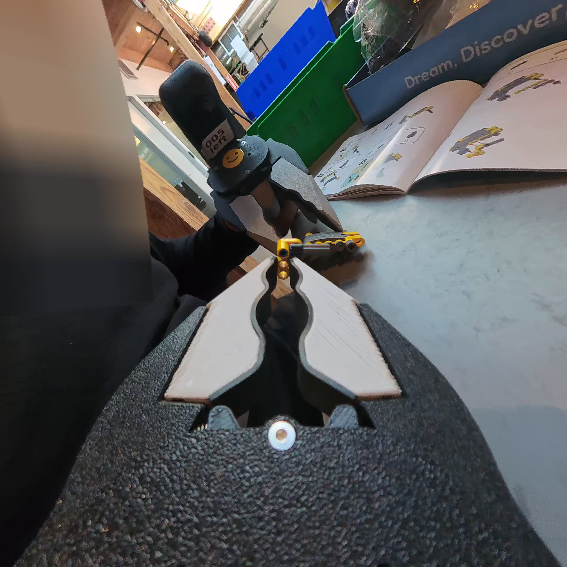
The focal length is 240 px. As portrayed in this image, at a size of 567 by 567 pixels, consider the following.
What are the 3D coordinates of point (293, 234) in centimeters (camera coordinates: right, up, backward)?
(1.3, 6.2, -30.2)

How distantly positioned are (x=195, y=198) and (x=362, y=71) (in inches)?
189.56

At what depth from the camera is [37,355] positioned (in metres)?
0.18

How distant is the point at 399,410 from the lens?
6.0cm

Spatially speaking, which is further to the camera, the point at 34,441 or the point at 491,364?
the point at 34,441

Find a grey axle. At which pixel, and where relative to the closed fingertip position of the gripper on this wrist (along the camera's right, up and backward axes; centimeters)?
[316, 247], offset (2.0, 0.8, 0.7)

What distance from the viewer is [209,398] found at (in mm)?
63

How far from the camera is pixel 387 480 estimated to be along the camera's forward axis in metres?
0.04

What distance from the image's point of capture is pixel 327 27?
587 mm

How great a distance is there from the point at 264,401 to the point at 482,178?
0.723 feet

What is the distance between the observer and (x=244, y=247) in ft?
1.20

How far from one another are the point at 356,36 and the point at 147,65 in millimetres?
6903

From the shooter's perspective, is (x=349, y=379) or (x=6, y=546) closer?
(x=349, y=379)

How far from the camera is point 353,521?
0.133ft

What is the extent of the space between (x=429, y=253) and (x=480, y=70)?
0.20 meters

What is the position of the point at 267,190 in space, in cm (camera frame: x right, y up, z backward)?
(-1.8, 10.3, -26.4)

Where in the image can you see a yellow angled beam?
[283, 260]

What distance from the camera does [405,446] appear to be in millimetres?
50

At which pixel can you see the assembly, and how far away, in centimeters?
(337,239), 18.7 centimeters

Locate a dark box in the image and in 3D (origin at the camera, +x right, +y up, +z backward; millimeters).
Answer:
[460,67], at (166, 202, -223)

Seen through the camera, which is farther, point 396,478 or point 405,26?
point 405,26
